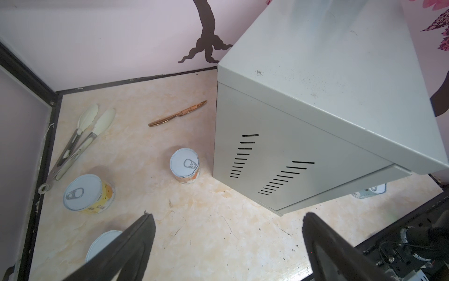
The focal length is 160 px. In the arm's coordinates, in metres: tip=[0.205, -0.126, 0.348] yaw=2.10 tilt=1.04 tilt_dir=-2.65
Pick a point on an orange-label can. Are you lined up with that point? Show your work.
Orange-label can: at (185, 166)
Where the gripper would land if lowered vertically: (216, 238)
Error right in the image ~ -0.085 m
Error up in the image ~ 0.144 m
Image right, in the arm's axes = (cos(yaw), sin(yaw)) = (cos(2.10), sin(2.10)) = (-0.505, 0.863)
Image up, in the arm's axes = (-sin(yaw), cos(yaw)) = (-0.863, -0.505)
Move = error right * image right + error up * image up = -0.085 * (-0.505, 0.863) + 0.144 * (-0.863, -0.505) = (-0.081, -0.146) m
New position = tip + move = (0.205, -0.126) + (-0.081, -0.146) = (0.124, -0.272) m
Length of the move = sqrt((-0.081)**2 + (-0.146)**2) = 0.167 m
Lined up (within 0.02 m)? 0.167 >= 0.02, so no
